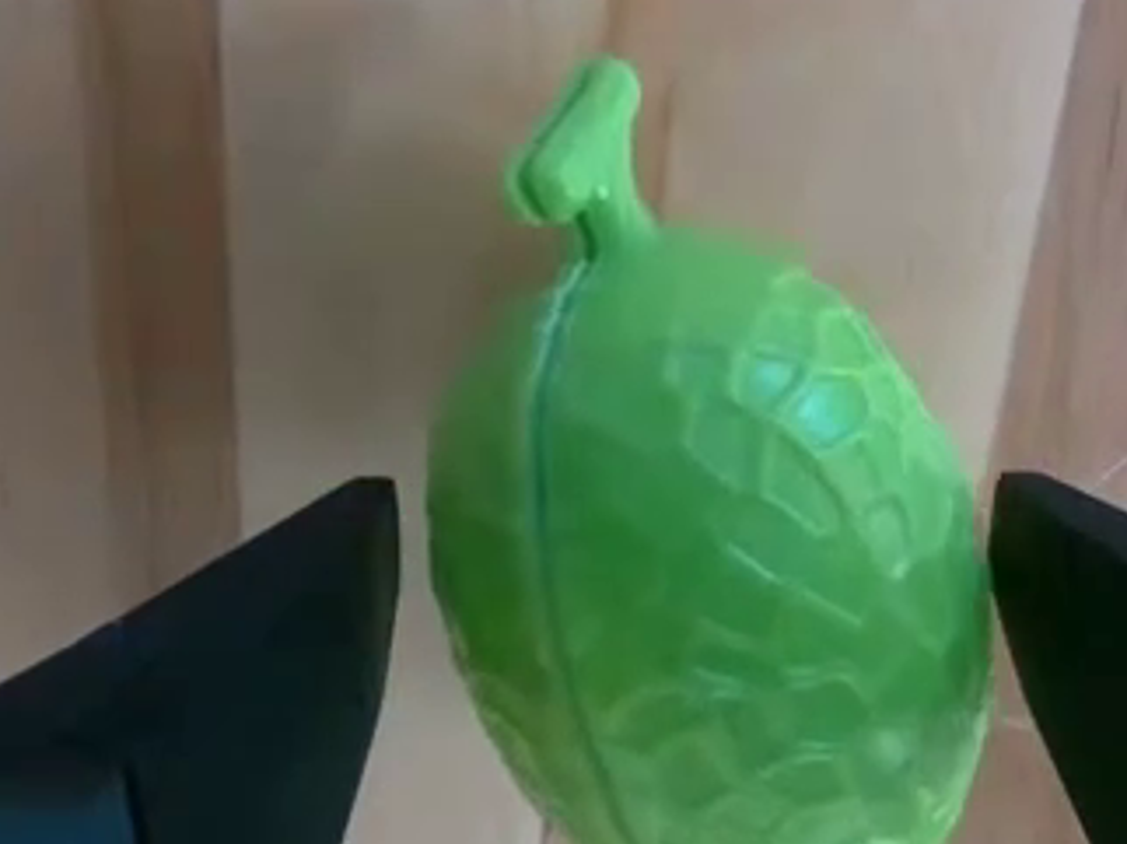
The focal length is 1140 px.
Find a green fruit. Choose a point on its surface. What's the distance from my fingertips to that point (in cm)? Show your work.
Where the fingertips would meet: pixel (703, 524), depth ≈ 10.9 cm
Green fruit: pixel (705, 586), depth ≈ 9.0 cm
Ahead = object depth − fingertip depth = 9.0 − 10.9 = -1.9 cm
Right of the fingertips ≈ -0.2 cm
Down from the fingertips ≈ 0.2 cm
Distance = √(ahead² + right² + down²) = √((-1.9)² + (-0.2)² + 0.2²) = 1.9 cm
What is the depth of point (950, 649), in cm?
9.7
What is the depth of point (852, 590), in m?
0.092
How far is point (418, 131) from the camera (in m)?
0.112
